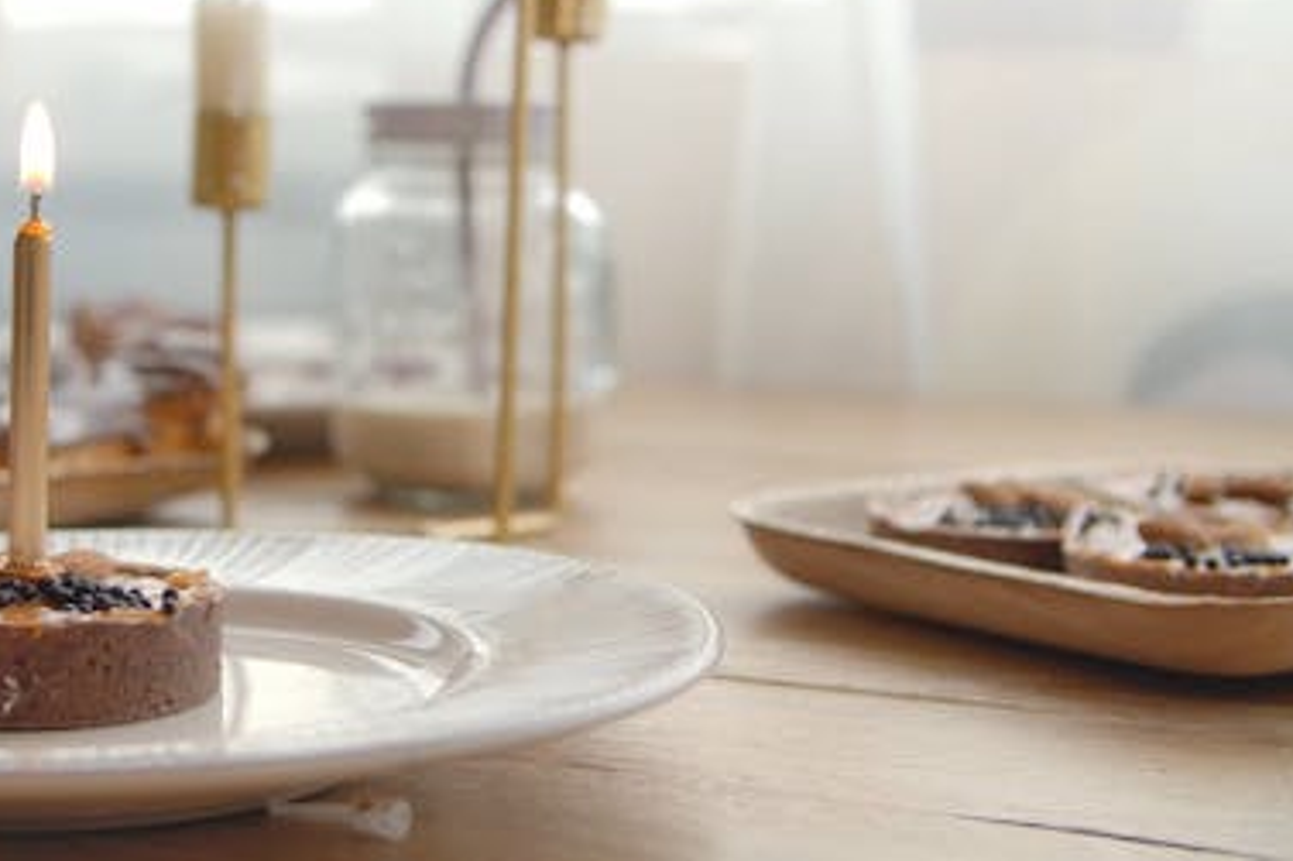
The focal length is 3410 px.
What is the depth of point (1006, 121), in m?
1.474
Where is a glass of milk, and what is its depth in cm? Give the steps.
Position in the image: (457, 310)
Endpoints: (454, 509), (461, 108)
Size in pixels = √((461 − 454)² + (509 − 108)²) = 401 px
Real size ≈ 13.0 cm
Distance from the camera = focal length × real size / size in pixels = 3410 × 13.0 / 401 = 110.5 cm
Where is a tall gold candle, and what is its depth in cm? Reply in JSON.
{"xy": [228, 173], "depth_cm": 99.5}
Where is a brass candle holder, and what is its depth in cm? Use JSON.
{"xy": [567, 25], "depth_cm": 100.0}
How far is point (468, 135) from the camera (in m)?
1.074
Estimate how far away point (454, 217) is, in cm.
110.7
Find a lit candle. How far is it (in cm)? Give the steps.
Position in the image: (32, 348)
Endpoints: (25, 560), (36, 104)
Size in pixels = √((36 − 25)² + (560 − 104)²) = 456 px
Real size ≈ 10.0 cm
Distance from the camera = focal length × real size / size in pixels = 3410 × 10.0 / 456 = 74.8 cm
